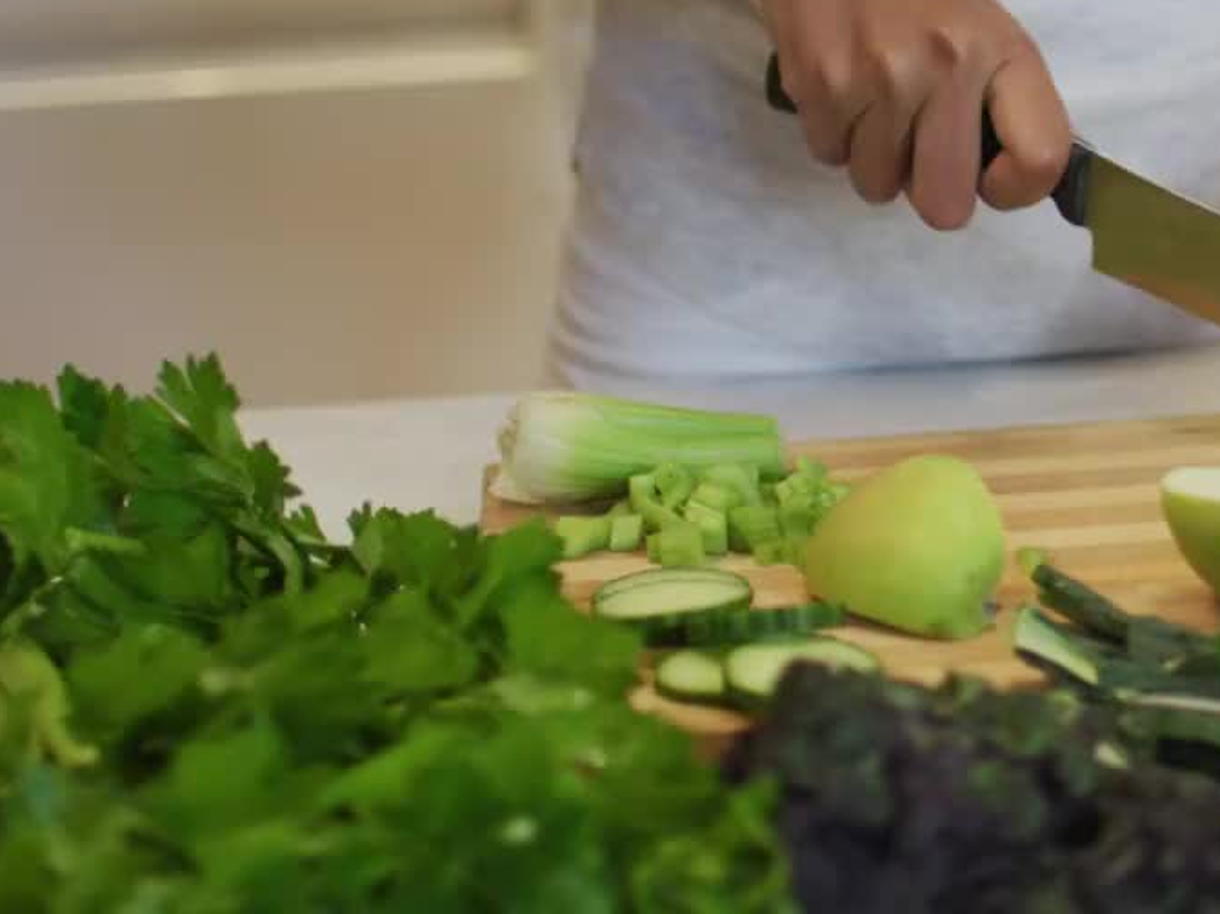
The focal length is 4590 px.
Seen from the camera, the chopped celery at (619, 444) lies at a depth of 1.5 meters.
Seen from the camera, point (397, 556) lies at a depth of 1.3 meters.
Seen from the camera, point (1020, 351) lies at a depth of 1.7 meters.
Seen from the camera, point (1004, 108) lies at a depth of 1.5 meters.
Seen from the camera, point (166, 520) lies at a depth of 1.3 meters.
